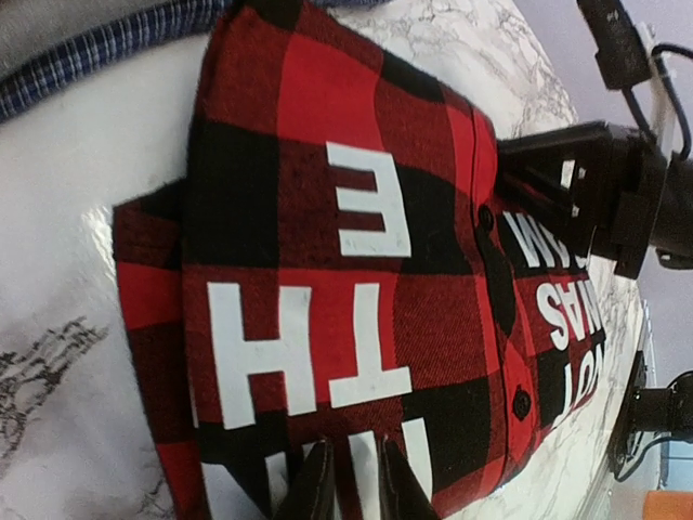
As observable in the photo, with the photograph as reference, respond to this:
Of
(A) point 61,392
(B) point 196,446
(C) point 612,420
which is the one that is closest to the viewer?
(A) point 61,392

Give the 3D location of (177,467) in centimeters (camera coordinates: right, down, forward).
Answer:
(-6.2, 7.0, 10.5)

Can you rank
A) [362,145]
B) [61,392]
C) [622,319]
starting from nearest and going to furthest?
[61,392] → [362,145] → [622,319]

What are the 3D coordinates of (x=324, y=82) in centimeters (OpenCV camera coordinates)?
(-1.1, -7.0, 12.7)

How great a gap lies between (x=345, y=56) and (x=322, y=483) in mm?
147

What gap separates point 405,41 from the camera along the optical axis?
21.5 centimetres

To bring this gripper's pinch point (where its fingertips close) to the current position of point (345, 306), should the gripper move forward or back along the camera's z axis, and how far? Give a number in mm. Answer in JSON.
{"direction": "forward", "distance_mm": 24}

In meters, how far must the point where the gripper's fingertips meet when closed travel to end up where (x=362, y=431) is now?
0.015

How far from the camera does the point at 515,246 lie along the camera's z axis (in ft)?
0.562

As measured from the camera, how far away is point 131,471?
0.316 feet

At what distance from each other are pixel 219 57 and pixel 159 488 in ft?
0.513

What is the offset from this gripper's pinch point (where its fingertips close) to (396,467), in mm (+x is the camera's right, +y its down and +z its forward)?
(9, -7, -18)

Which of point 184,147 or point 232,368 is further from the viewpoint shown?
point 184,147

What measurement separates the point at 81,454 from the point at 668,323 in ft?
2.529

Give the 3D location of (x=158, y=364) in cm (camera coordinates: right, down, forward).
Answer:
(-6.6, 3.3, 10.8)

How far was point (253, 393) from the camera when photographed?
9.9cm

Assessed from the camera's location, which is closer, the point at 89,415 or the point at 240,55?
the point at 89,415

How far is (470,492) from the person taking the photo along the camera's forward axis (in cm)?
12.8

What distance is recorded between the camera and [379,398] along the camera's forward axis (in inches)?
4.52

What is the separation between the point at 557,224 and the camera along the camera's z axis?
17.4 cm

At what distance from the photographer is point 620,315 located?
0.382m

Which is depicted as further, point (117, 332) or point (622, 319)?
point (622, 319)

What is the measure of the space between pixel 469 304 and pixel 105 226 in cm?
14.0

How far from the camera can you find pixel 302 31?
125 mm

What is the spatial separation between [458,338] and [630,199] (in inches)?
4.16

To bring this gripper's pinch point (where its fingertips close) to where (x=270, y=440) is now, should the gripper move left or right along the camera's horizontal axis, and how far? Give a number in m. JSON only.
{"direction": "left", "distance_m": 0.025}

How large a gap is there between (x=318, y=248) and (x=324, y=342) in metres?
0.030
